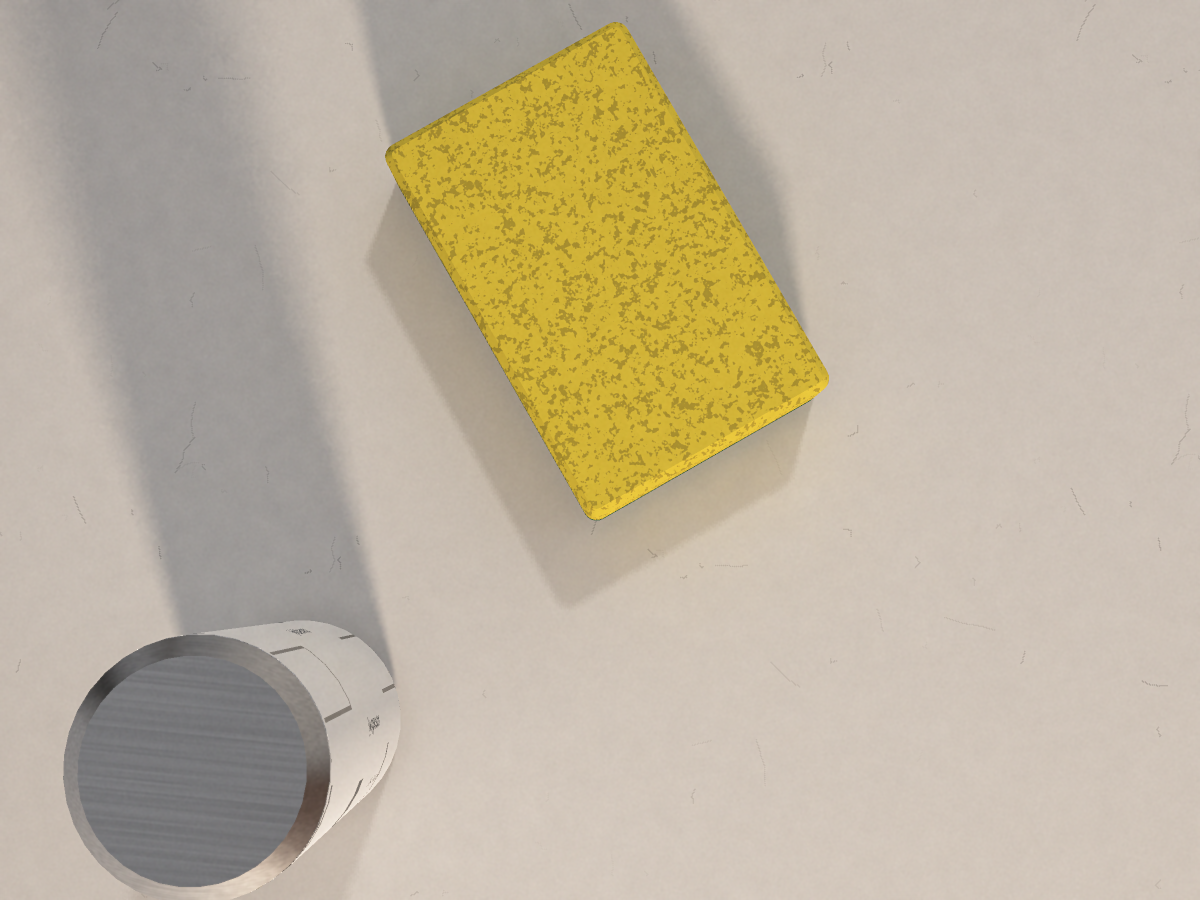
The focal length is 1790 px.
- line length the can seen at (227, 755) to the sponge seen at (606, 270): 17 cm
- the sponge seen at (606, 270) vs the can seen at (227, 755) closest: The can
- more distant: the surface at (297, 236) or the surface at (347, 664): The surface at (297, 236)
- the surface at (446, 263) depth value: 46 cm
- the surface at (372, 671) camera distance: 45 cm
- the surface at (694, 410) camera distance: 46 cm
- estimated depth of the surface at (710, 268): 46 cm
